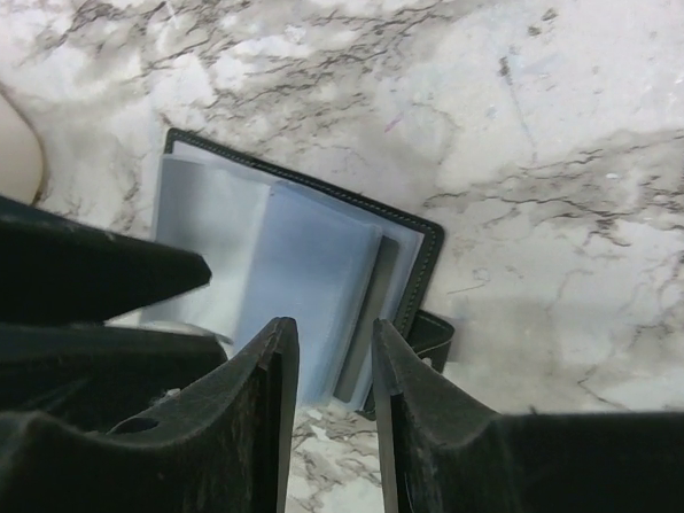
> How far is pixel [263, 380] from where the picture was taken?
9.7 cm
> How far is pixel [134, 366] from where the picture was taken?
12.8 cm
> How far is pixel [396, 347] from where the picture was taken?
11.5 cm
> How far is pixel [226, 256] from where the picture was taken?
25.8 cm
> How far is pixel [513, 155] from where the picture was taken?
20.0 cm
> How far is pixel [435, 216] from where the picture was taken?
21.8 cm
